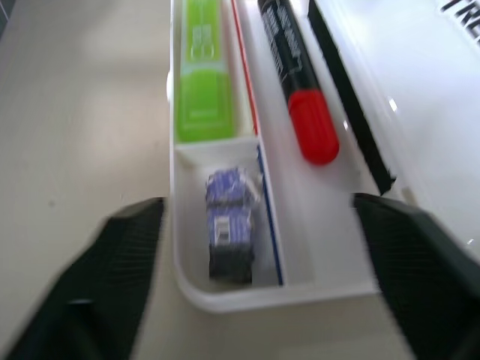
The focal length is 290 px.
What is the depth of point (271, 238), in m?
0.114
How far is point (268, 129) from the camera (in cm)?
14.5
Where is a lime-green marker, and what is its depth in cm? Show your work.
Pixel: (205, 108)
Endpoints: (180, 70), (227, 70)
Span in the image = 227 − 180 = 47 px
True span ≈ 2.2 cm
Distance = focal length × true span ÷ span in the image = 290 × 2.2 ÷ 47 = 13.6 cm
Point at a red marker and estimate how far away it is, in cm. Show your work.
Pixel: (309, 112)
Endpoints: (282, 85), (314, 74)
Span in the image = √((314 − 282)² + (85 − 74)²) = 34 px
True span ≈ 1.6 cm
Distance = focal length × true span ÷ span in the image = 290 × 1.6 ÷ 34 = 13.6 cm
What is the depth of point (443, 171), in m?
0.107
